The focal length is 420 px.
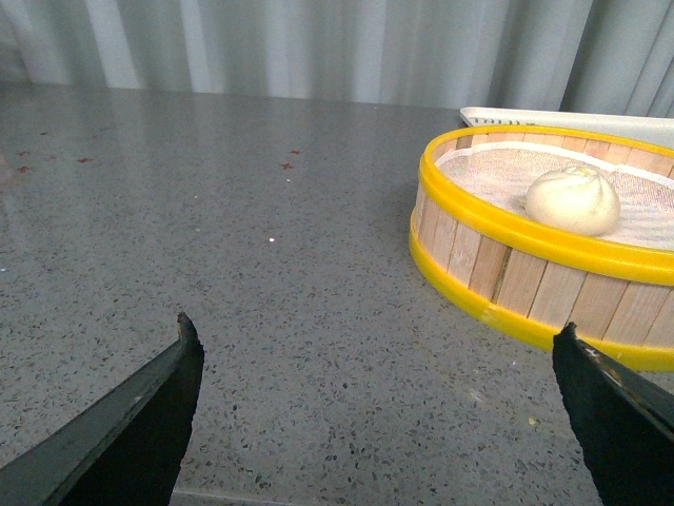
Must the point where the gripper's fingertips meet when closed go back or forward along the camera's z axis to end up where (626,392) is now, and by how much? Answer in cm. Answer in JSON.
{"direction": "back", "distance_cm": 2.5}

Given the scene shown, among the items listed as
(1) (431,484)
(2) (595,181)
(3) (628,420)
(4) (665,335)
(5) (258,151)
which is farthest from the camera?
(5) (258,151)

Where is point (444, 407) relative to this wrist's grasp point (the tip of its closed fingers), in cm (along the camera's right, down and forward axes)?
(4.1, 4.7, 9.1)

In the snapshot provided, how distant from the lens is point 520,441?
18.0cm

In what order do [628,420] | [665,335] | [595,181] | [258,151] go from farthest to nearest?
[258,151] → [595,181] → [665,335] → [628,420]

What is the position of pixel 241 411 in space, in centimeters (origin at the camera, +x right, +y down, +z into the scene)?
(-4.2, 6.8, 18.7)

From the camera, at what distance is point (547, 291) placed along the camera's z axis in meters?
0.214

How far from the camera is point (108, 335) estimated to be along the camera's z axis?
8.77 inches

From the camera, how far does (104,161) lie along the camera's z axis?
1.434 feet

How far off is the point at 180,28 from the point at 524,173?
62.1cm

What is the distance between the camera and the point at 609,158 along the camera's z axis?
0.359 meters

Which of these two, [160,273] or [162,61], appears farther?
[162,61]

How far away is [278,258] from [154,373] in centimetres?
21.4

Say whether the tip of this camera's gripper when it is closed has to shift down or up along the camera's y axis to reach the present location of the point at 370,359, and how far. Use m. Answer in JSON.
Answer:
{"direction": "down", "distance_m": 0.030}

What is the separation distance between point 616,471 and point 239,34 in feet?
2.536

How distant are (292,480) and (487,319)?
0.140 meters

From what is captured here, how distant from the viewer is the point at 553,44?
0.662 meters

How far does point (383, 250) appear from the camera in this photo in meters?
0.310

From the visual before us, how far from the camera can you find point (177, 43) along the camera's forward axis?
0.712 meters

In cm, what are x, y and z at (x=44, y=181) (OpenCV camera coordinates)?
(-27.3, -7.2, 38.9)

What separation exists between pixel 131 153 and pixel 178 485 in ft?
1.319

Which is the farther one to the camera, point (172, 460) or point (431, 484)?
point (431, 484)

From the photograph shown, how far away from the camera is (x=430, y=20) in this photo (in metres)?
0.671

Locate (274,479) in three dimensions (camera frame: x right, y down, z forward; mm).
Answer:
(-24, 85, 161)

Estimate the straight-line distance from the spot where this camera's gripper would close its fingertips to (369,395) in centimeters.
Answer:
10.4

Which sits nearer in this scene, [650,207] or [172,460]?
[172,460]

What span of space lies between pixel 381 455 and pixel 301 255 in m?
0.157
